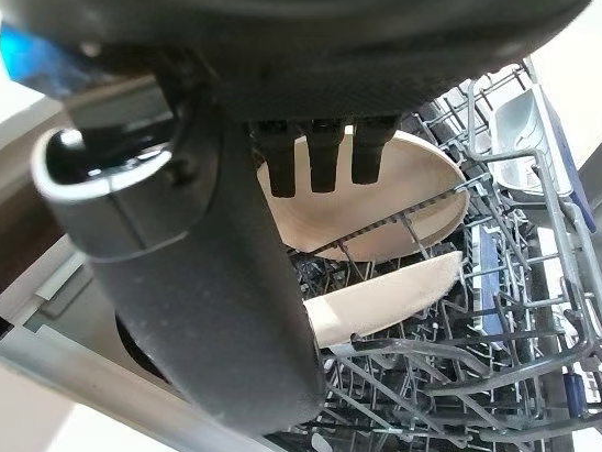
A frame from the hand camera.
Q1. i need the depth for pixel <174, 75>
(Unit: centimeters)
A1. 4.9 centimeters

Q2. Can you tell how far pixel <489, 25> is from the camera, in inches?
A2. 1.9 inches

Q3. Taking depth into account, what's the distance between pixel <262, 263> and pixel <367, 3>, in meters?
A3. 0.048 meters

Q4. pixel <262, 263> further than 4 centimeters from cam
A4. yes

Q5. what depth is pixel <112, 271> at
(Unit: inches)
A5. 2.3 inches

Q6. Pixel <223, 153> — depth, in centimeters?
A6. 5.7 centimeters

